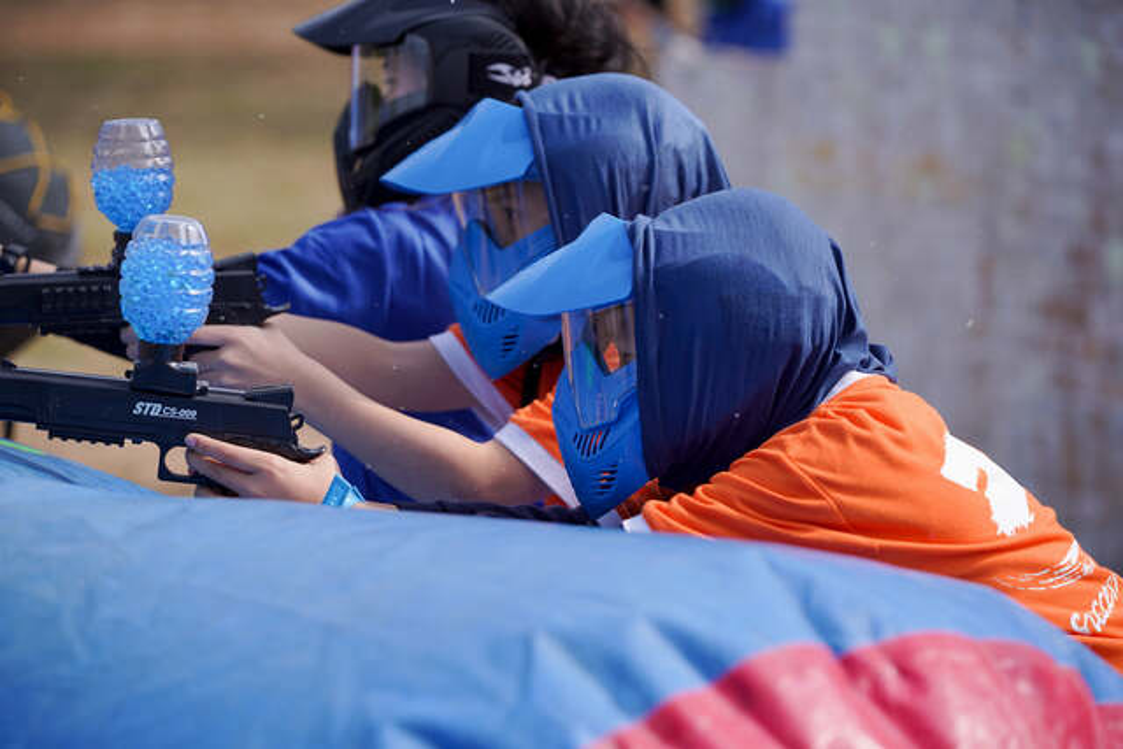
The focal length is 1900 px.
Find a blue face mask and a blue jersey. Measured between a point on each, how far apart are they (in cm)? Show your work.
Blue face mask: pixel (604, 441), depth: about 132.9 cm
Blue jersey: pixel (374, 292), depth: about 182.3 cm
Gap across the image: about 24.4 cm
Depth gap = 182.3 - 132.9 = 49.4 cm
Straight-line distance = sqrt(gap across the image^2 + depth gap^2) = sqrt(24.4^2 + 49.4^2) = 55.1 cm
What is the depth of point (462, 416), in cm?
178.0
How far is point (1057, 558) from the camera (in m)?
1.218
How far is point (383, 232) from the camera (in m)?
1.829
